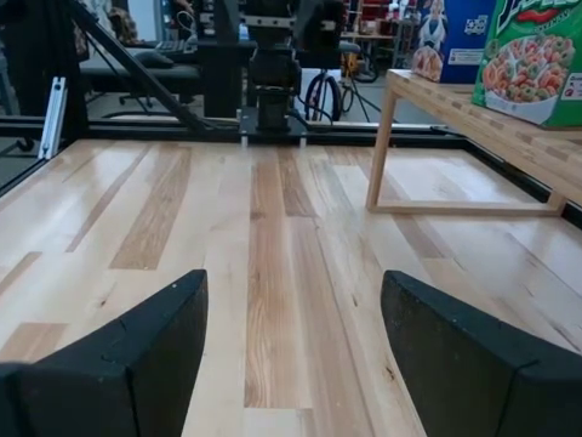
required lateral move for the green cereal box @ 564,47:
Right
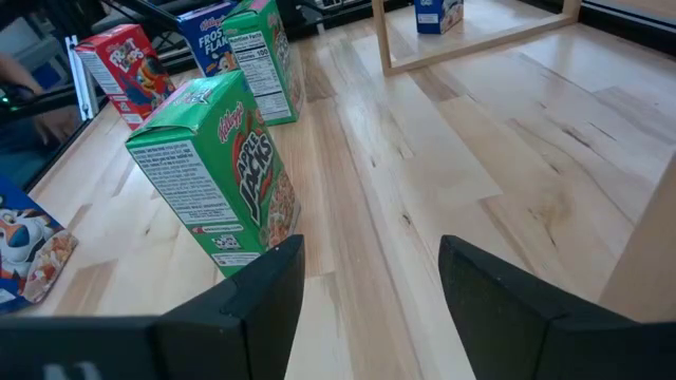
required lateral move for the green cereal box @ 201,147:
Left
